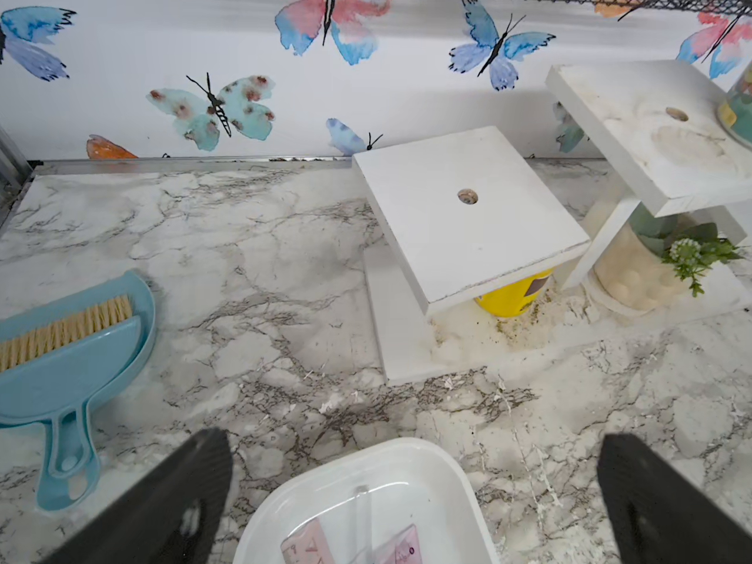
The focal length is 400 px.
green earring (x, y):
Not in the image
